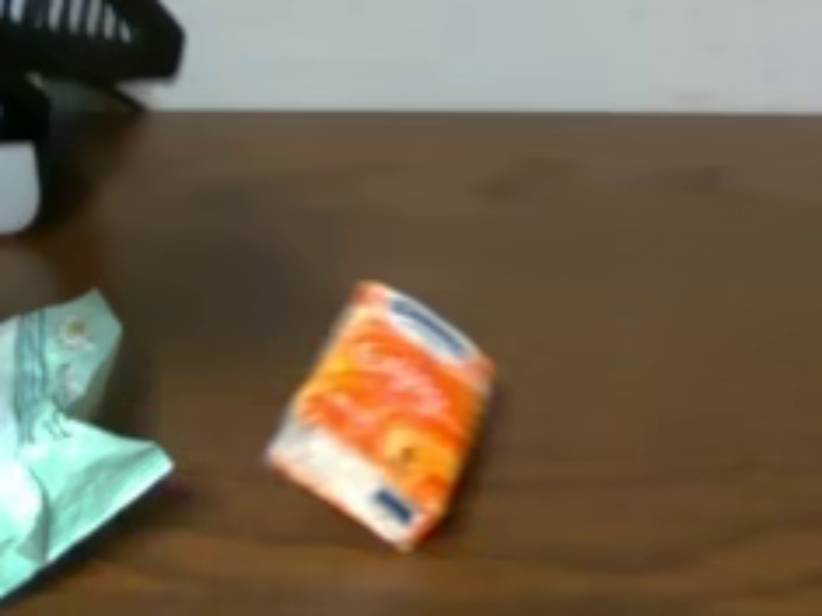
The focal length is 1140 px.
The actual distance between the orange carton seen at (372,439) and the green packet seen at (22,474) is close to four inches.
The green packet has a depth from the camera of twelve inches.
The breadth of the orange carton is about two inches.
